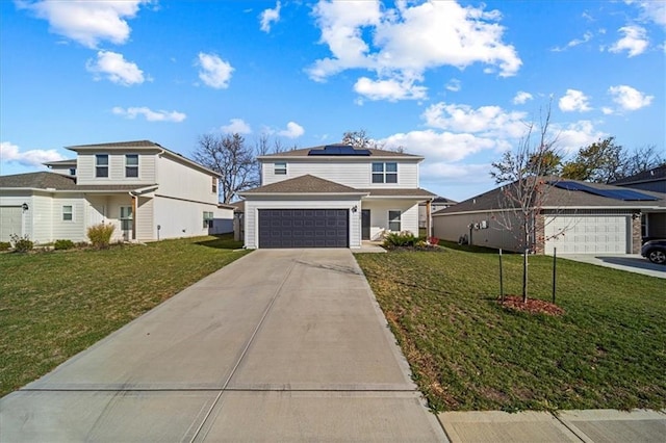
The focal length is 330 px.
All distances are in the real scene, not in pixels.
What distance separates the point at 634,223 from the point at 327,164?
658 inches

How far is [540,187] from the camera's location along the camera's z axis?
24.2ft

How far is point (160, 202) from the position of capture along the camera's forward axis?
1994cm

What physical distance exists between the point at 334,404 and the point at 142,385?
2.26m

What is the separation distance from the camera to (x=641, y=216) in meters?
18.2

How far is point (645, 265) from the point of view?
13.0 meters

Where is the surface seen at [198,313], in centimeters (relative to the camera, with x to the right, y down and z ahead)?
(-264, 181, 638)

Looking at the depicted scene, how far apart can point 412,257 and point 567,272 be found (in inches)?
206

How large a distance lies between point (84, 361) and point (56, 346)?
891mm

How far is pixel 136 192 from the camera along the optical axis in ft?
59.2

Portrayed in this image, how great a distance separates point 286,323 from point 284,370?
5.51 feet

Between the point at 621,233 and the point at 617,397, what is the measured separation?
57.5ft

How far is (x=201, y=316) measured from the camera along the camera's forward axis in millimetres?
6191

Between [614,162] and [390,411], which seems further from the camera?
[614,162]

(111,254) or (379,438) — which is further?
(111,254)

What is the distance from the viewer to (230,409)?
10.8ft

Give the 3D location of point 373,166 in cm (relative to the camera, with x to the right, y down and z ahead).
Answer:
(257, -351, 2086)

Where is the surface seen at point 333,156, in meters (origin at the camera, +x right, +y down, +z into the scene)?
(0.03, -4.14, 20.70)

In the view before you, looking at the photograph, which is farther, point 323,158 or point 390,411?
point 323,158

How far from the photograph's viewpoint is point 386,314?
6.19m

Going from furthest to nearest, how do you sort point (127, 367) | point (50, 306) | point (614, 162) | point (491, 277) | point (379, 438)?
point (614, 162) > point (491, 277) > point (50, 306) > point (127, 367) > point (379, 438)

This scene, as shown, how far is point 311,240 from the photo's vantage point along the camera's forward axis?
53.5 feet

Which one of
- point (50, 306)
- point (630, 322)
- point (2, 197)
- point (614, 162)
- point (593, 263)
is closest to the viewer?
point (630, 322)
